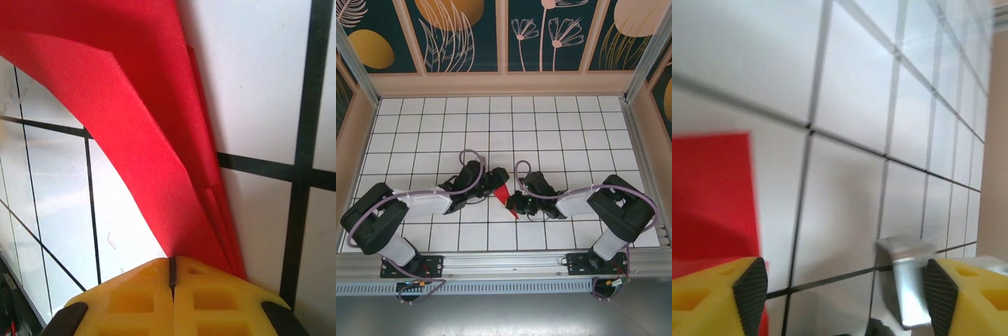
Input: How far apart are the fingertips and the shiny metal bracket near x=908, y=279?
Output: Around 2.3 inches.
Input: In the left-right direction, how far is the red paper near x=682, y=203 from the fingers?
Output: Left: 2.7 inches.
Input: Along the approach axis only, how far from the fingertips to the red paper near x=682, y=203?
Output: Around 1.2 inches.
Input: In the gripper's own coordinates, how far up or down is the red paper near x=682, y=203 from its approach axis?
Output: Up: 0.3 inches.
